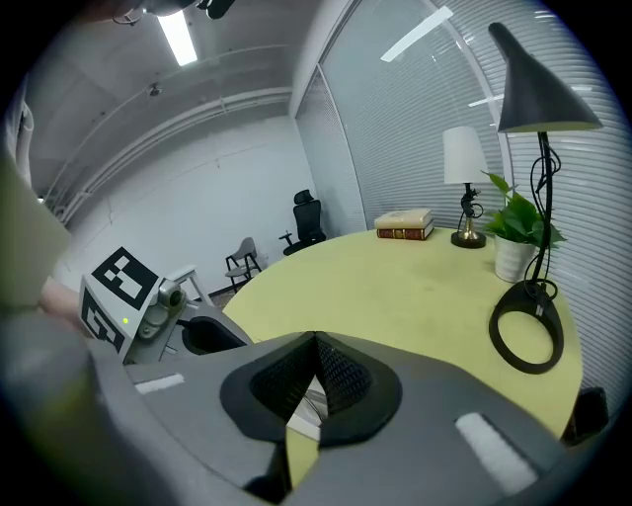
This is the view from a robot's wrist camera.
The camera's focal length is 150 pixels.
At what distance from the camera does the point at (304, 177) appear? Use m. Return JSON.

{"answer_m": 2.26}

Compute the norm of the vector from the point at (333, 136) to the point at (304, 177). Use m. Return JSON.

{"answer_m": 1.02}

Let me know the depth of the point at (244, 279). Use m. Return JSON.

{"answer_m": 2.39}

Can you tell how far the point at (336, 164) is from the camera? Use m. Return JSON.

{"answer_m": 1.49}

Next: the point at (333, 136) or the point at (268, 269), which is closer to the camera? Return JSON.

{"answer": "point at (268, 269)"}

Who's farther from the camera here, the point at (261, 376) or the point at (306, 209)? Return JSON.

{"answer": "point at (306, 209)"}

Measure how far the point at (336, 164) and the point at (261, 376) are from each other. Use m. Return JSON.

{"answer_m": 1.79}

